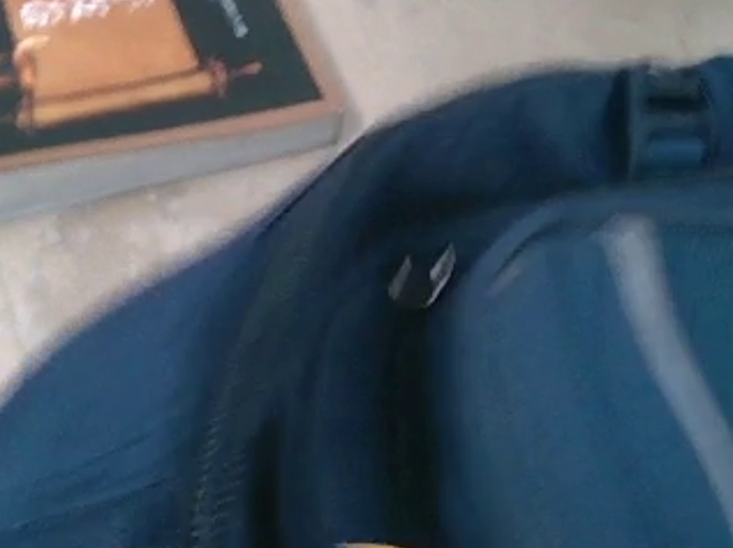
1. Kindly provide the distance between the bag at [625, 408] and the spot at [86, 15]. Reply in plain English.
Roughly 23.5 centimetres in a straight line.
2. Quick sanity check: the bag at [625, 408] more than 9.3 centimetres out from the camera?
Yes
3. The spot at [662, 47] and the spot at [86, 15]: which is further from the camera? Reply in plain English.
It would be the spot at [662, 47].
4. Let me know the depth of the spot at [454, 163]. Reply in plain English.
Somewhere near 21.8 centimetres.
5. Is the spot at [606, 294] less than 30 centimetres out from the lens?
Yes
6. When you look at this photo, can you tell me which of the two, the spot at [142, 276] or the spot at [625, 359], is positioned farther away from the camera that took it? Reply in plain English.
The spot at [142, 276] is farther.
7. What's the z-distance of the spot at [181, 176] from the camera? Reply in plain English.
About 31.1 centimetres from the camera.
